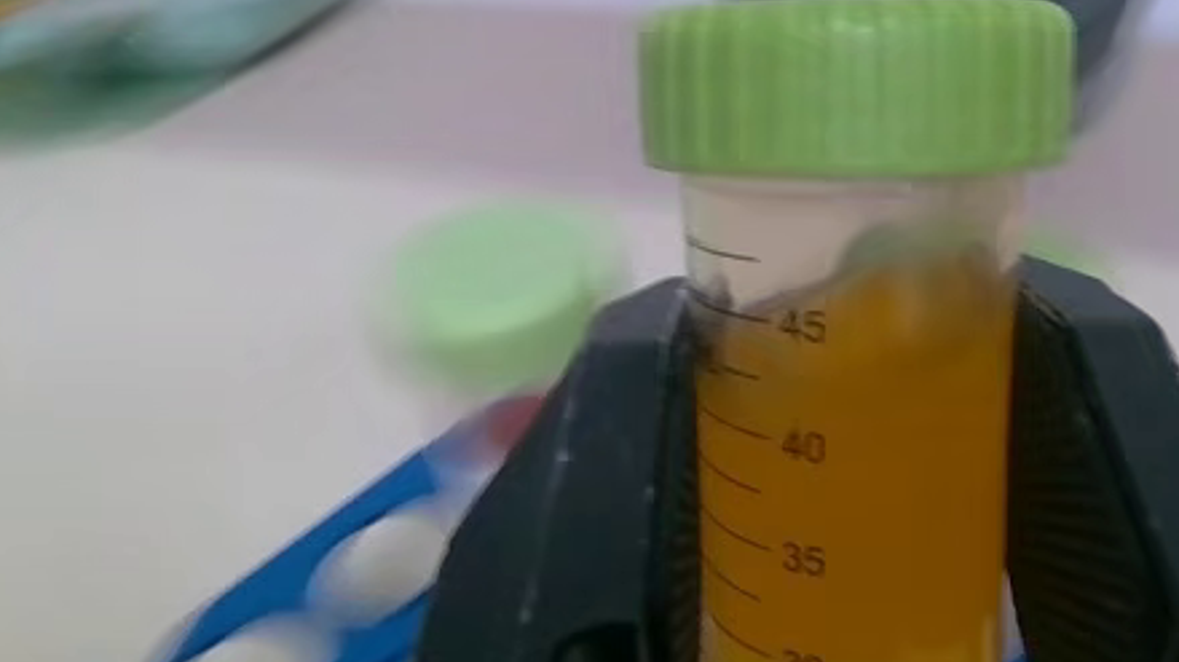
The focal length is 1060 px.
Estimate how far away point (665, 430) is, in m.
0.070
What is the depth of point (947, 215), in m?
0.074
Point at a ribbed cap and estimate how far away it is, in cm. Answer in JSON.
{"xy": [813, 87], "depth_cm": 7.1}
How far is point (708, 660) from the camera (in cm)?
8.8
